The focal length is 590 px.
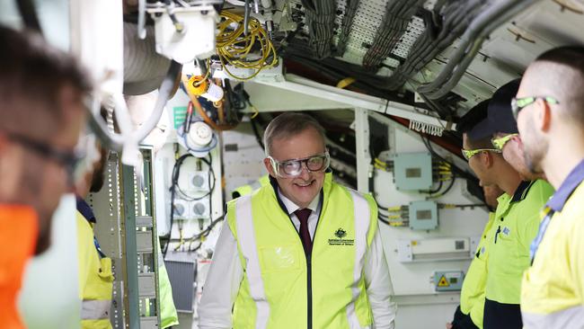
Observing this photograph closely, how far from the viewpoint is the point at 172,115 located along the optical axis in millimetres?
5434

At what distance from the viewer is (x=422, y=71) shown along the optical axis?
3.32 meters

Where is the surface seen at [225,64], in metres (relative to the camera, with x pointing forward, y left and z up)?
(3.86, 0.43, 0.66)

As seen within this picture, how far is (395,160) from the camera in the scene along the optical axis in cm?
460

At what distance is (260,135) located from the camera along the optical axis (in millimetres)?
5930

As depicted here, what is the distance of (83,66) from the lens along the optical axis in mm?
1155

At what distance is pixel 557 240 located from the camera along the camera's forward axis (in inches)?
58.3

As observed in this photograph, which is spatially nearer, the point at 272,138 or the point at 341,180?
the point at 272,138

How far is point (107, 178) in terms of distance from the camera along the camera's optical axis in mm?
2752

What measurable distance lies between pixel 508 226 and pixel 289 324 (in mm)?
1063

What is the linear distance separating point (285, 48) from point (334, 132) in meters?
2.51

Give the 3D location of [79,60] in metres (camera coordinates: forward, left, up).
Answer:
(1.17, 0.42, 0.21)

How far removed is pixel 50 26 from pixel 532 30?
4.73 feet

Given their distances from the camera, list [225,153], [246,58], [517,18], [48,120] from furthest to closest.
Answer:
[225,153] > [246,58] > [517,18] > [48,120]

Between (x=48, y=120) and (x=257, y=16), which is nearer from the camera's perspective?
(x=48, y=120)

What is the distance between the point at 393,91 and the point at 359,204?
5.26 ft

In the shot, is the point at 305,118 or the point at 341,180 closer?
the point at 305,118

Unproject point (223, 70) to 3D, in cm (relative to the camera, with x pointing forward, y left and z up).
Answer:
(387, 45, 62)

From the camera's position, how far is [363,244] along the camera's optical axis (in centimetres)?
272

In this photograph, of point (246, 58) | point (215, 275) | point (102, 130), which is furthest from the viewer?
point (246, 58)

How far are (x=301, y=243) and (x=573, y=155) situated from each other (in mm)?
1385

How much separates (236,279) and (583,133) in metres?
1.70

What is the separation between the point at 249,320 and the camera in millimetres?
2648
